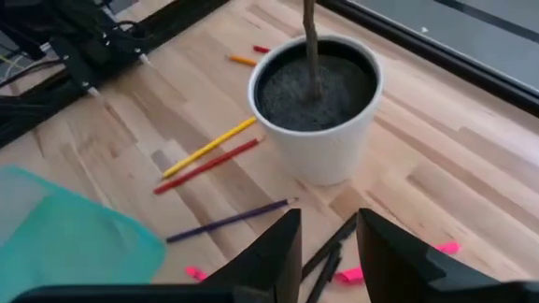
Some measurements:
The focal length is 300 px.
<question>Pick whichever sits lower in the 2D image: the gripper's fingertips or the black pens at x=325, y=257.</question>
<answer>the black pens at x=325, y=257</answer>
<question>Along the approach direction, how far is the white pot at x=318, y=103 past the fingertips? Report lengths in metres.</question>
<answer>0.214 metres</answer>
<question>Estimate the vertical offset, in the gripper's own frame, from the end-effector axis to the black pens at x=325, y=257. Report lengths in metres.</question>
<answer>0.160 metres down</answer>
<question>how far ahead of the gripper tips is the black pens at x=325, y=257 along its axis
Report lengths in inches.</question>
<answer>7.5 inches</answer>
